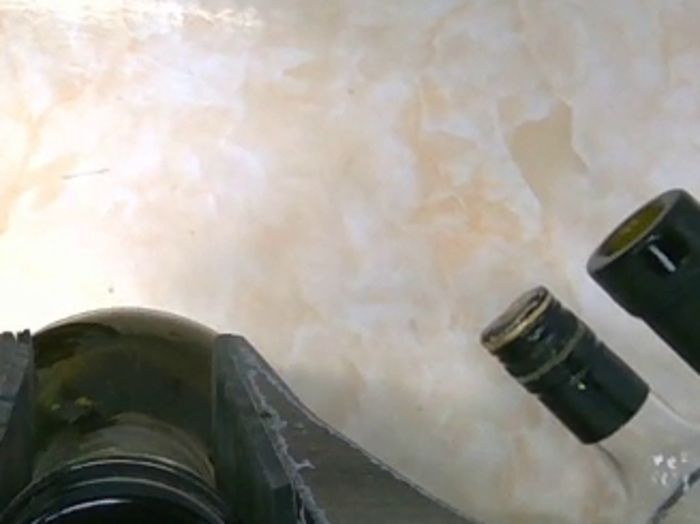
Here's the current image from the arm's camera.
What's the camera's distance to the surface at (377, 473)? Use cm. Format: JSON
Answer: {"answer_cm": 9.3}
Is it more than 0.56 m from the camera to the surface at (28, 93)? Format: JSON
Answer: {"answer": false}
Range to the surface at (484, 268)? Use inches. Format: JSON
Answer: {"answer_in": 15.4}
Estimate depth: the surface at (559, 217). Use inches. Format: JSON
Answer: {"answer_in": 15.7}
